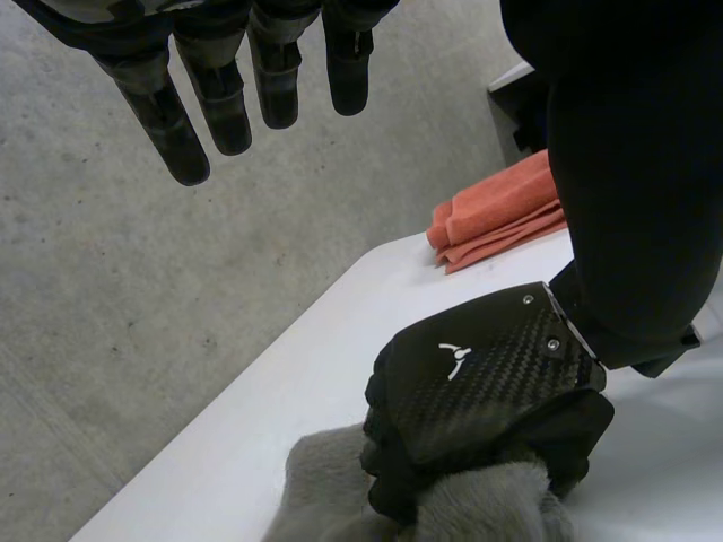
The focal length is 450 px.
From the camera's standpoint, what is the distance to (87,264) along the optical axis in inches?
23.47

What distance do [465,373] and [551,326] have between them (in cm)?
4.5

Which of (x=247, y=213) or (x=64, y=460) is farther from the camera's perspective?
(x=247, y=213)

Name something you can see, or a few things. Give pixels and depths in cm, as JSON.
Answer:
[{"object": "wall", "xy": [137, 317], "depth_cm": 63.1}]

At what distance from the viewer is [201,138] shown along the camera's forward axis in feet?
2.474

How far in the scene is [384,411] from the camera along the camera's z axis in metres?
0.220

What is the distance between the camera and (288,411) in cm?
52.2

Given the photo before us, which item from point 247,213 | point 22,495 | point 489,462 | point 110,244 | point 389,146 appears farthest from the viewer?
point 389,146

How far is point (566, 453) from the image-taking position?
0.634 ft

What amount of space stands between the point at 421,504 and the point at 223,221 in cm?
65.1

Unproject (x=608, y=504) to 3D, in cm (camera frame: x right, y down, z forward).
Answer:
(13.8, 12.9, 24.7)

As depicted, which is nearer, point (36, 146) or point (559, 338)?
point (559, 338)

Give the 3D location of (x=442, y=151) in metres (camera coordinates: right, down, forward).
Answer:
(0.241, -0.372, 1.340)

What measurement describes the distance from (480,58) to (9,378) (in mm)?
1725

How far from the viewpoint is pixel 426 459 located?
0.625 feet

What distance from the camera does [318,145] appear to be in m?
0.955

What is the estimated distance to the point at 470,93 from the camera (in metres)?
1.554

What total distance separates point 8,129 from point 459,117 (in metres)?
1.229
